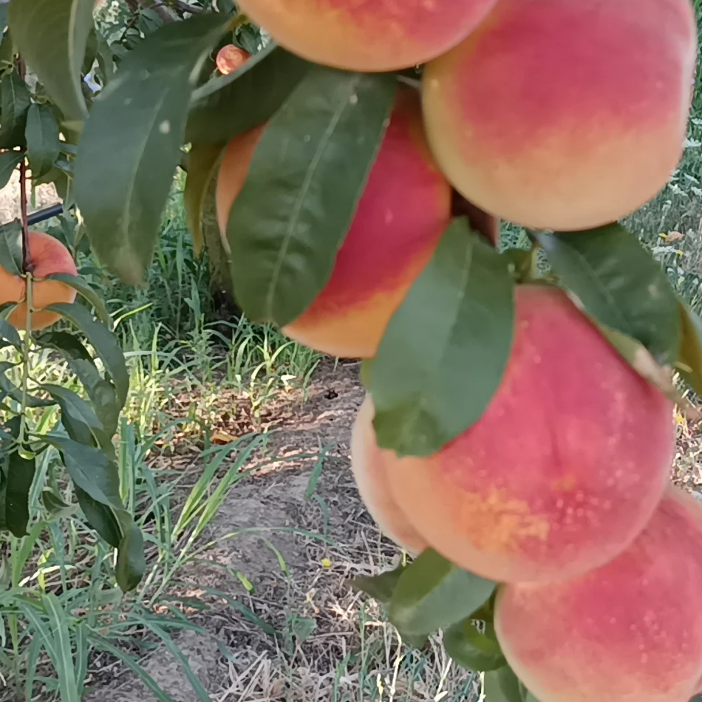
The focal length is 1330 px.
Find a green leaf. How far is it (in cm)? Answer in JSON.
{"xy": [139, 142], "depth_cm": 36.9}
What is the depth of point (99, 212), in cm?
37.4
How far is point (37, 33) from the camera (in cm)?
41.1
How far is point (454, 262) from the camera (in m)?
0.38
